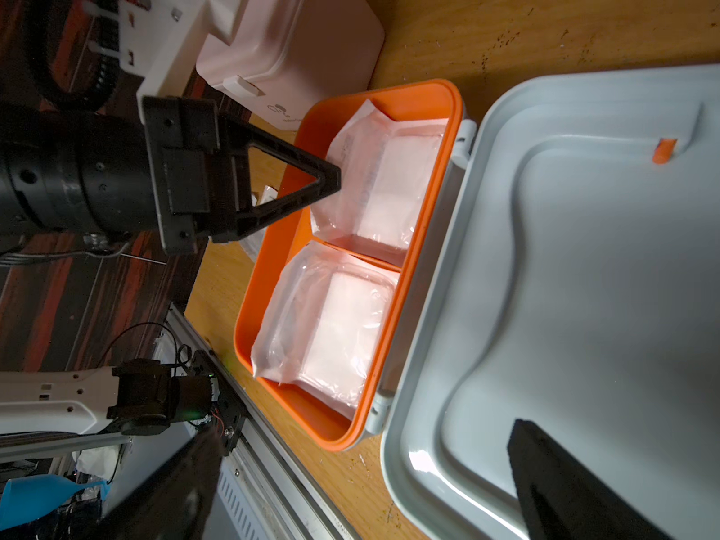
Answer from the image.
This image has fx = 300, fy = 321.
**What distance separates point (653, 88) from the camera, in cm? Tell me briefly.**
It's 13.2 cm away.

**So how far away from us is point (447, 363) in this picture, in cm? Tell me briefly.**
That's 16.4 cm.

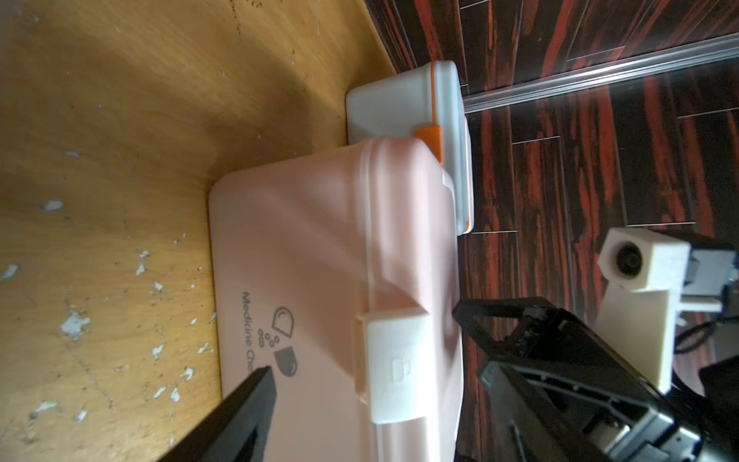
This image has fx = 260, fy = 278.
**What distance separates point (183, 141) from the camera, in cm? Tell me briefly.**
It's 16.9 cm away.

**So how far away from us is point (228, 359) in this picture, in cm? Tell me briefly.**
That's 18.0 cm.

